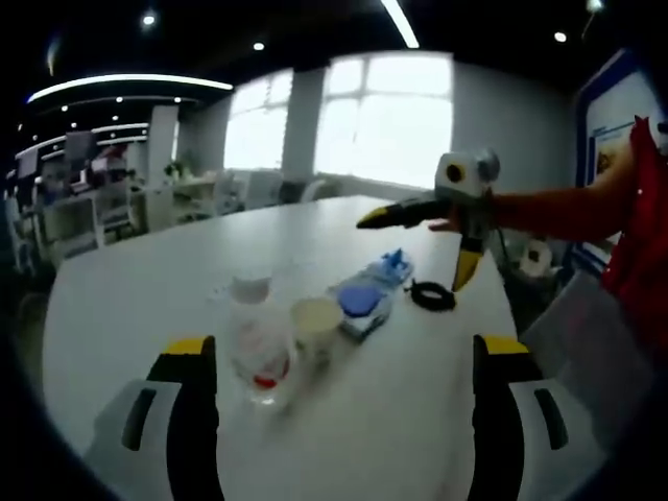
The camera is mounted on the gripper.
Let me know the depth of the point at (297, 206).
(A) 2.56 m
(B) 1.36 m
B
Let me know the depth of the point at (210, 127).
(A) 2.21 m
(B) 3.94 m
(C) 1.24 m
B
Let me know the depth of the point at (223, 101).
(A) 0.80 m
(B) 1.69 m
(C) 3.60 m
C
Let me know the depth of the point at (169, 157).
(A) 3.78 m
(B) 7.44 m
A
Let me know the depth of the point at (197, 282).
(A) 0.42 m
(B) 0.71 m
A
